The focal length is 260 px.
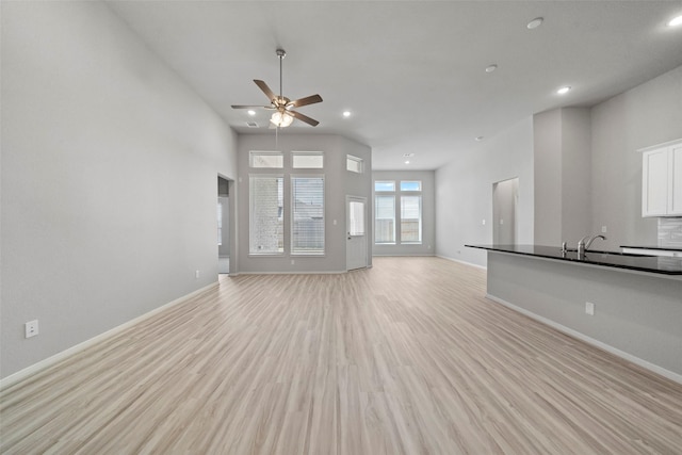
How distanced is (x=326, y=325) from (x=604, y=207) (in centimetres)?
546

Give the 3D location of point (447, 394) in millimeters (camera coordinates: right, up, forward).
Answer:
(720, -1135, 1770)

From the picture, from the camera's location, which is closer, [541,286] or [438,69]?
[541,286]

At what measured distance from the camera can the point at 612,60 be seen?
3549mm

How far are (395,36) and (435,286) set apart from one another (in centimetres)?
410

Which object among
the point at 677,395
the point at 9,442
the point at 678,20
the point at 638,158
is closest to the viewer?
the point at 9,442

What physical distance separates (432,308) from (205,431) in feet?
9.84

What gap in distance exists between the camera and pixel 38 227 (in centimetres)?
208

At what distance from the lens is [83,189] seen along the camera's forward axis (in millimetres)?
2473

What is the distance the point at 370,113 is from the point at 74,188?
181 inches

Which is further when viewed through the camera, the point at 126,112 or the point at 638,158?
the point at 638,158

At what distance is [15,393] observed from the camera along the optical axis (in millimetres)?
1776

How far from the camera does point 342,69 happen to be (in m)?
3.79

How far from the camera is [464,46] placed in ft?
10.8

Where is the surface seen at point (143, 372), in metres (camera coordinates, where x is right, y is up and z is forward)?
(-1.57, -1.15, 2.06)

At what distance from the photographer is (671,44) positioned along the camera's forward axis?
3.21 m

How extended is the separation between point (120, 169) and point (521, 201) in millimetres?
7053

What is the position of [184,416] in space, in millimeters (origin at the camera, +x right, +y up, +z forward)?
(-941, -1137, 1571)

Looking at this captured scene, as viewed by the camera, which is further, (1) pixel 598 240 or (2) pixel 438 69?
(1) pixel 598 240

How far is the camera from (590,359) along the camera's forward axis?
224cm

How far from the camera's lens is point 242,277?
6000mm

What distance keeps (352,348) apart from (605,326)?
2365 mm

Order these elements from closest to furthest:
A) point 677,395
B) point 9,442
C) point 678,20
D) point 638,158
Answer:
point 9,442 → point 677,395 → point 678,20 → point 638,158
